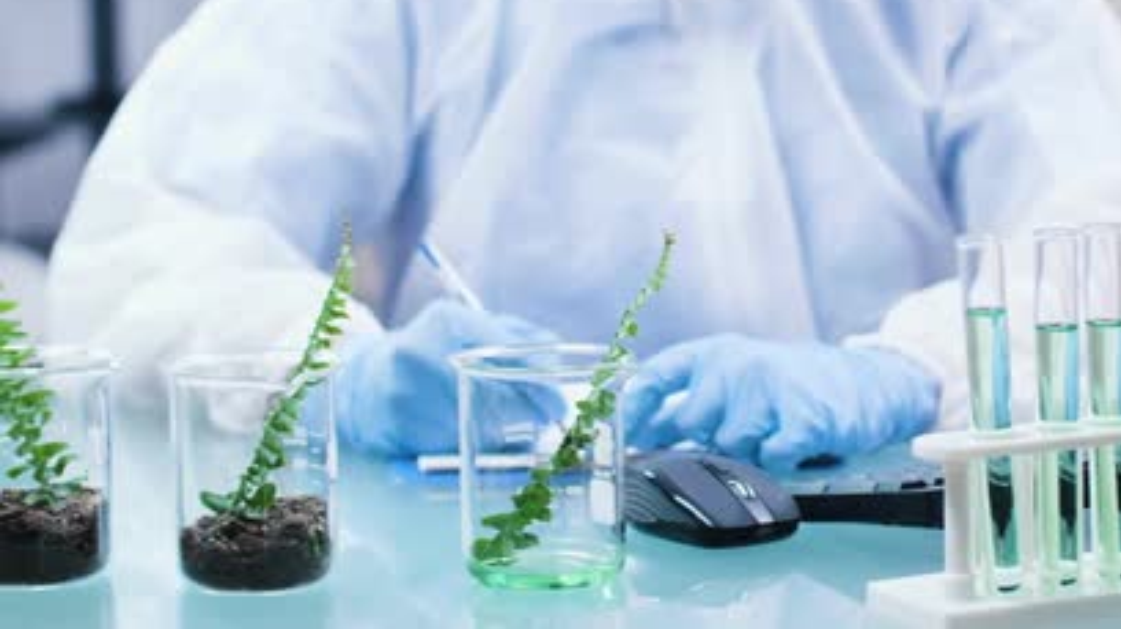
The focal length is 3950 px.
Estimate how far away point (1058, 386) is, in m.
1.62
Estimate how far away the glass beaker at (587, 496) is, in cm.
169.0
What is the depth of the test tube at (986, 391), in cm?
159.8
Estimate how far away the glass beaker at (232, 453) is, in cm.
169.2
